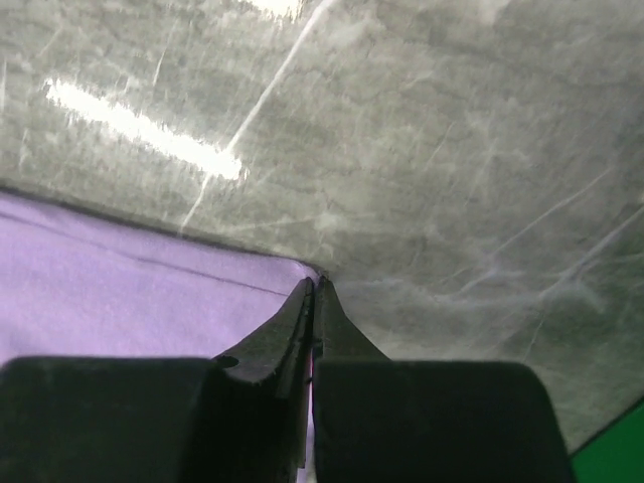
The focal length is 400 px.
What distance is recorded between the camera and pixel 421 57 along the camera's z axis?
0.370 ft

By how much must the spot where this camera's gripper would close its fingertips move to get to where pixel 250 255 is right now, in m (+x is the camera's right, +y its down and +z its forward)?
(-0.025, -0.013, 0.001)

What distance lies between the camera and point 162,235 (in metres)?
0.151

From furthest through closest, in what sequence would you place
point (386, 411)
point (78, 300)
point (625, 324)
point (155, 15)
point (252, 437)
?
point (78, 300) > point (625, 324) > point (155, 15) > point (252, 437) > point (386, 411)

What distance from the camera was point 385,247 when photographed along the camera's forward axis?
0.141 metres

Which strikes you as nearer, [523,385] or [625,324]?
[523,385]

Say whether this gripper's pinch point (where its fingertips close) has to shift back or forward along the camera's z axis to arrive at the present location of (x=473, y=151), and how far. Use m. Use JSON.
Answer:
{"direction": "back", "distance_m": 0.027}

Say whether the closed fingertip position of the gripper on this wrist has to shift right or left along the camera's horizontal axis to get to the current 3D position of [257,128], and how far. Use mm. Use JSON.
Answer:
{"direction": "left", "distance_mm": 18}

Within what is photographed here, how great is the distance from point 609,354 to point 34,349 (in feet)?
0.835

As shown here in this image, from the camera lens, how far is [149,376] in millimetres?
33

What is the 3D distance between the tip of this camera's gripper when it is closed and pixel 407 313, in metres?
0.036

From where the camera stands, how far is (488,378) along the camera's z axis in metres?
0.033

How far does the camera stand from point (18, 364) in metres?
0.034

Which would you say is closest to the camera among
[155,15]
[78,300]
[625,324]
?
[155,15]

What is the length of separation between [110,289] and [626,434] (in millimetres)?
217

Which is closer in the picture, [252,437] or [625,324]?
[252,437]

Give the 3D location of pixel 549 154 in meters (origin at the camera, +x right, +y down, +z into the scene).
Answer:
(0.067, -0.026, 0.119)

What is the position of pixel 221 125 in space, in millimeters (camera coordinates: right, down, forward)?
(-35, -37, 129)

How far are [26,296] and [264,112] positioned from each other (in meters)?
0.140

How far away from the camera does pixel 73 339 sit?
0.185 meters

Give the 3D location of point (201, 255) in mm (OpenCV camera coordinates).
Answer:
(-49, 6, 152)

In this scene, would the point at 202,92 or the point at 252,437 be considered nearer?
the point at 252,437

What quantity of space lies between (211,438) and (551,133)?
0.122 meters

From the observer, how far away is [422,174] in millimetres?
128

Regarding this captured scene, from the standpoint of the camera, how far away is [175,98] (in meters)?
0.127

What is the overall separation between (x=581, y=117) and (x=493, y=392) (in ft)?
0.368
